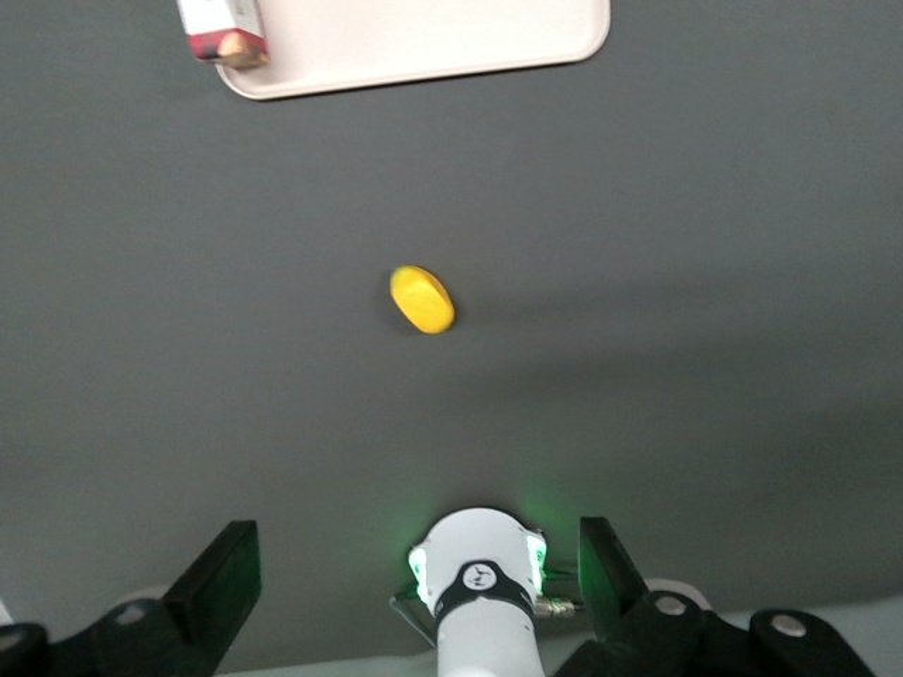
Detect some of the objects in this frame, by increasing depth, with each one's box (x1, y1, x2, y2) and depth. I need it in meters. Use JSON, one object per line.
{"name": "red and white box", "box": [178, 0, 269, 69], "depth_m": 0.464}
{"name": "yellow oval object", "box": [389, 265, 454, 334], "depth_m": 0.571}

